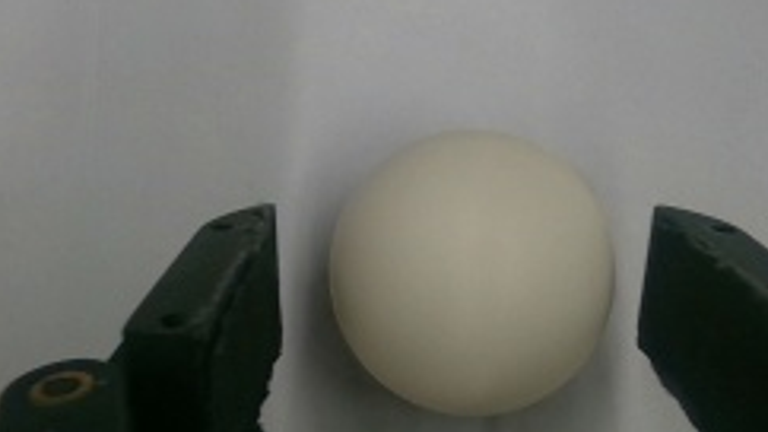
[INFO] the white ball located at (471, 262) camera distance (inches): 3
